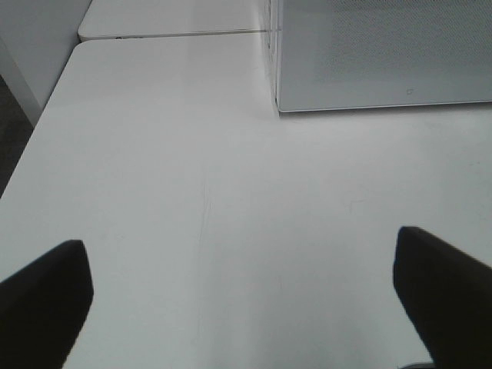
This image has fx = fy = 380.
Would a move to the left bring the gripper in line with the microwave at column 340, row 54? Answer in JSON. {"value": false}
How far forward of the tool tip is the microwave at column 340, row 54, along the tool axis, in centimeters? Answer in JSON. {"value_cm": 38.2}
